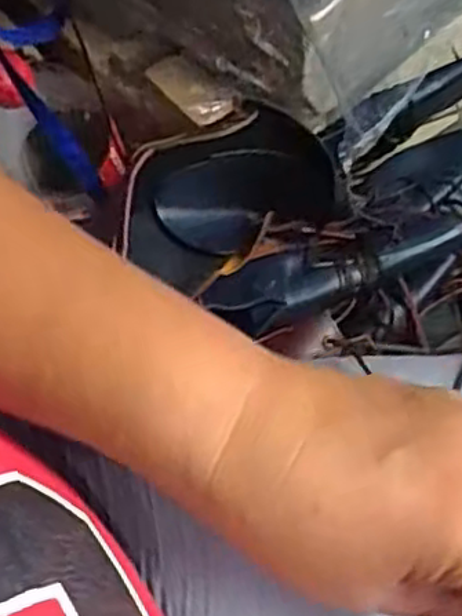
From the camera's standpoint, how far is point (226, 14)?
2.086 ft

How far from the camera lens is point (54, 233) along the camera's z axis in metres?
0.256

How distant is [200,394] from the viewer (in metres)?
0.236

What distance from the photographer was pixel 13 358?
0.243 meters

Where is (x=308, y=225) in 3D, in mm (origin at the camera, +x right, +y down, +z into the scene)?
(66, -66, 717)

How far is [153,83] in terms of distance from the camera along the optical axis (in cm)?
66.6

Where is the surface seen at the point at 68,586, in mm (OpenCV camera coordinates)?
(-44, 76, 215)

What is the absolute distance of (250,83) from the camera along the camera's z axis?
631 mm

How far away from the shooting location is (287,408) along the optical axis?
23.6cm

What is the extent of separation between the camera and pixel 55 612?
0.207 m

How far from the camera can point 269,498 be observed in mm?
227
